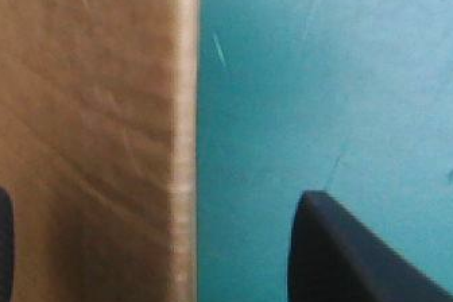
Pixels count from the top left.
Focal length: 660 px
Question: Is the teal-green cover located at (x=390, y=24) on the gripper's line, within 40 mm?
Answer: no

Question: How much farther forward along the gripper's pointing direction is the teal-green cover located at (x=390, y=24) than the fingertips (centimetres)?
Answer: 7.6

